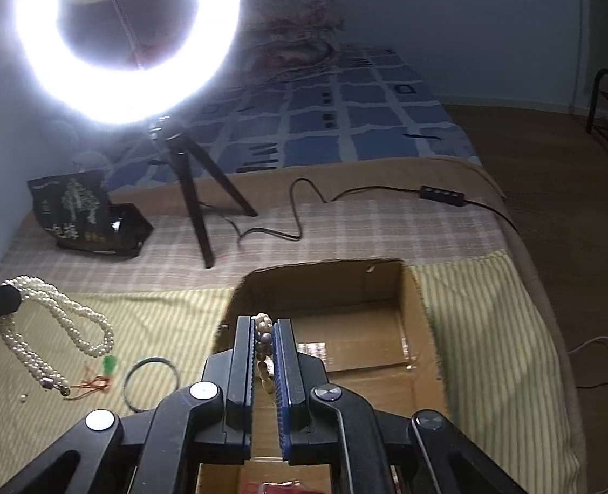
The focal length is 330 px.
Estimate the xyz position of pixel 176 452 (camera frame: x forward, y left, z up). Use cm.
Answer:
(5.5, 2.5, -4.3)

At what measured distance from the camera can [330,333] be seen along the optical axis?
32.8cm

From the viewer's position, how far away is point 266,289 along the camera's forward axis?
334 mm

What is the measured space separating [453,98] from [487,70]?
259 mm

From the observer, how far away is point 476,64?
1.329 m

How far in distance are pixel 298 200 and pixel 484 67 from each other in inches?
59.46

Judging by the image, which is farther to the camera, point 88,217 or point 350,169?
point 350,169

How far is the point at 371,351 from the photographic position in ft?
1.004

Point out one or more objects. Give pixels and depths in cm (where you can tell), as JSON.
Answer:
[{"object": "box", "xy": [415, 301], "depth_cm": 28.4}, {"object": "tan bead strand", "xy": [264, 352]}]

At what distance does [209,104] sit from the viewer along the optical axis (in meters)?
0.963

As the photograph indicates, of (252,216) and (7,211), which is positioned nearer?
(252,216)

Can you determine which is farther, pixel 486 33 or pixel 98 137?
pixel 486 33

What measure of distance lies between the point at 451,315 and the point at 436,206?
0.188 meters

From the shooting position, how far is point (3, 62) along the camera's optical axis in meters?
0.457

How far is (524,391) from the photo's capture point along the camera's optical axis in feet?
0.803

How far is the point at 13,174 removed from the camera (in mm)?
552

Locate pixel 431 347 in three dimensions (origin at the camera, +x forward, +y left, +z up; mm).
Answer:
(245, -104, -79)

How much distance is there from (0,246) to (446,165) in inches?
37.32
